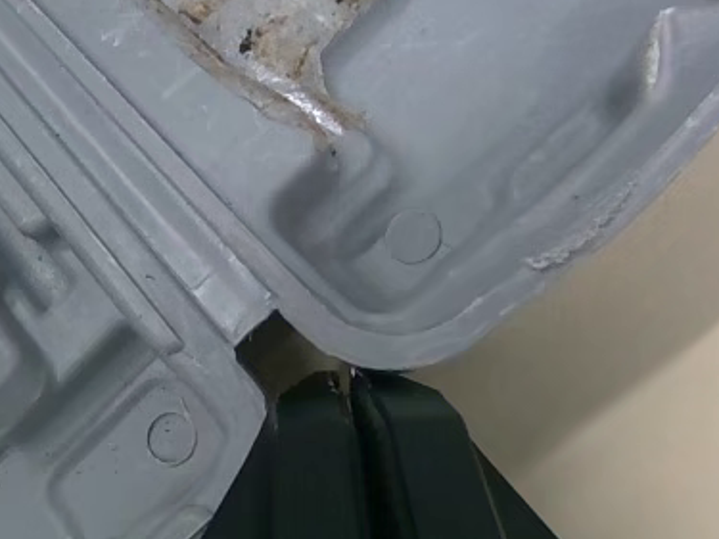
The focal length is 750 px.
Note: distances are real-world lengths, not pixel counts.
Pixel x=284, y=428 and pixel x=217, y=257 sit about 0.030 metres from each other.
The estimated depth of pixel x=217, y=257 from the camera is 0.099 metres.
Of pixel x=173, y=244 and pixel x=284, y=428, the camera is closer to pixel x=284, y=428.
Pixel x=173, y=244 lies at a distance from pixel x=595, y=384 of about 0.059 metres.
A straight line from pixel x=112, y=319 to pixel x=624, y=328 would be 0.071 metres long.
The camera depth at pixel x=532, y=52 is 0.111 metres.
